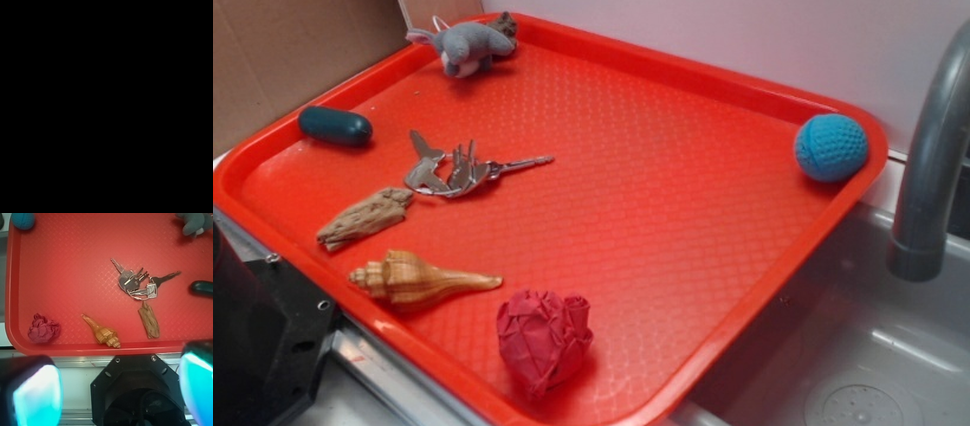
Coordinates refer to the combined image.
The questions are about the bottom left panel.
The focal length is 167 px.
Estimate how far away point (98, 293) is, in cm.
29.7
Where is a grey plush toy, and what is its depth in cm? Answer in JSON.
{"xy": [195, 219], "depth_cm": 26.7}
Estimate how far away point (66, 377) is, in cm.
28.3
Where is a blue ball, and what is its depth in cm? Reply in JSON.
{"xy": [23, 217], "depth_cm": 28.4}
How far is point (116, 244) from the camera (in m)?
0.304
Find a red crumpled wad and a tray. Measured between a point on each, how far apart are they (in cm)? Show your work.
Red crumpled wad: at (43, 328), depth ≈ 26.9 cm
Tray: at (13, 285), depth ≈ 28.8 cm
Offset in the image plane ≈ 9.8 cm
Depth offset = 28.8 − 26.9 = 1.9 cm
Total distance = √(offset in the image plane² + depth offset²) = √(9.8² + 1.9²) = 10.0 cm
